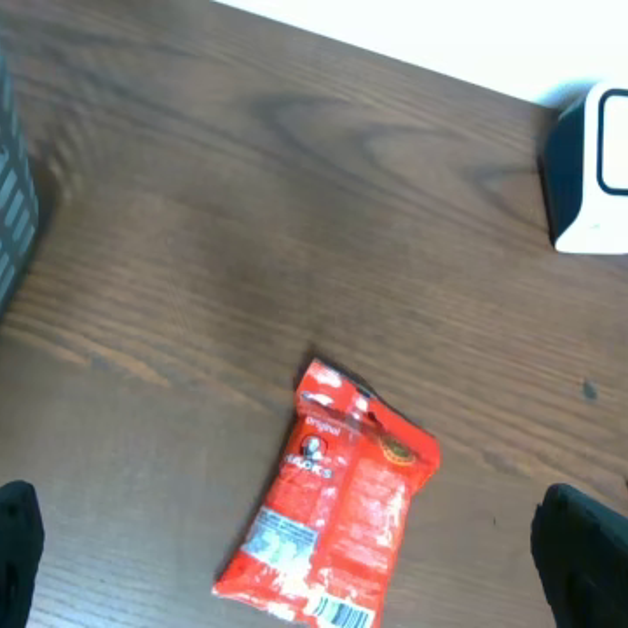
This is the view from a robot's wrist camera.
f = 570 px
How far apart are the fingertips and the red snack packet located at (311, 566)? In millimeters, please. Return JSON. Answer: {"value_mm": 294}
